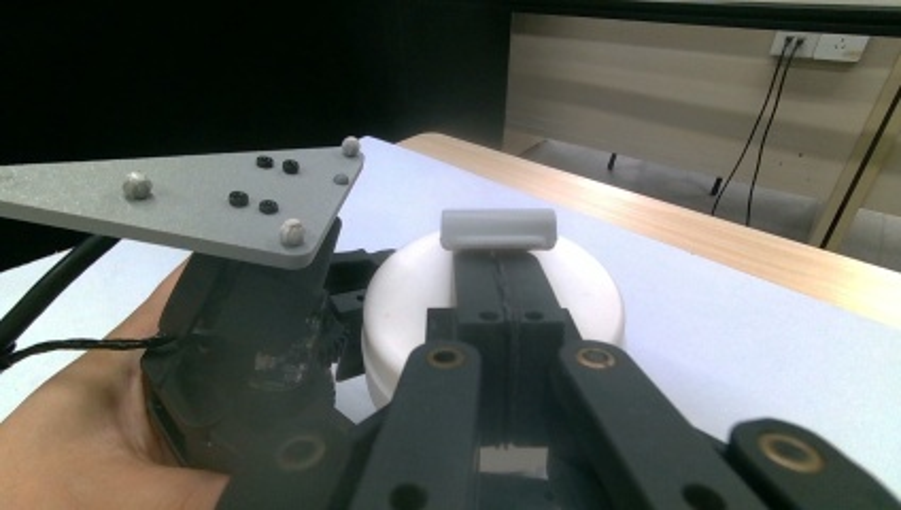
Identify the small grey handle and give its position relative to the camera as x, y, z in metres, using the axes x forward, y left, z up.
(0.112, -0.012, 0.006)
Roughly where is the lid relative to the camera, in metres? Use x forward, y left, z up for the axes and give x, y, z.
(0.132, -0.036, -0.007)
